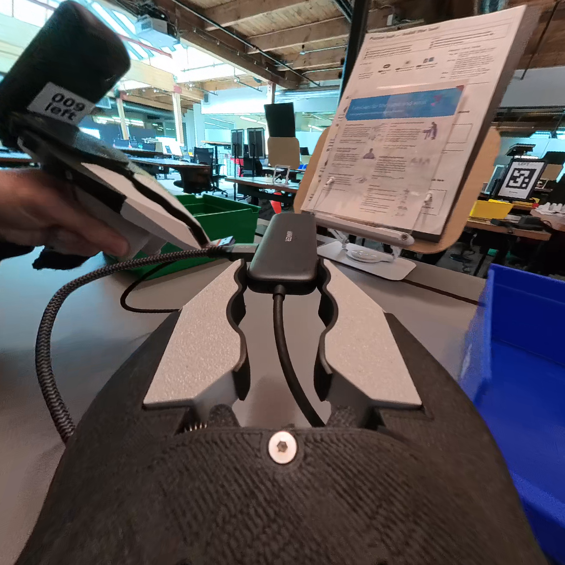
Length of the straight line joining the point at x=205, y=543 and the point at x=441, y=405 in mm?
~59 mm.
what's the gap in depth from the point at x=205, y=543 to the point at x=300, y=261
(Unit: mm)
~100 mm.
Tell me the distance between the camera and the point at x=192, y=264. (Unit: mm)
~466 mm.
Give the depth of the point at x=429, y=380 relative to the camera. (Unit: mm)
~67 mm.
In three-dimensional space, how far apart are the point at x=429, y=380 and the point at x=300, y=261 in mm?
~87 mm.
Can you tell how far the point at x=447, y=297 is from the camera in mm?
~454 mm.
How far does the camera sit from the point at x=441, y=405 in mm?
~61 mm.
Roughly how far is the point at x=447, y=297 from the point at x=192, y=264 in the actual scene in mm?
~498 mm.
